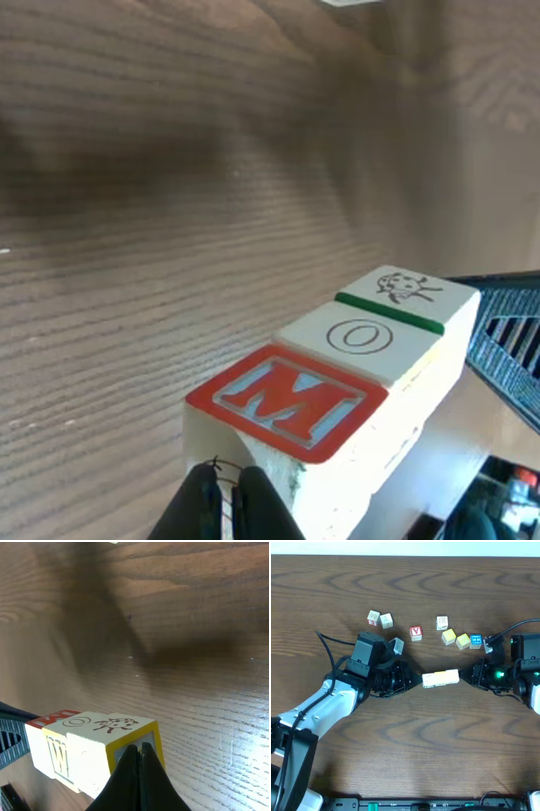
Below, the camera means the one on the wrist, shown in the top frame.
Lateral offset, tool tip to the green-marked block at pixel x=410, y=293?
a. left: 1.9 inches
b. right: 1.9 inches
b. right: 1.9 inches
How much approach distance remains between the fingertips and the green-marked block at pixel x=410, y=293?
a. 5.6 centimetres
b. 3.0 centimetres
a. 5.6 centimetres
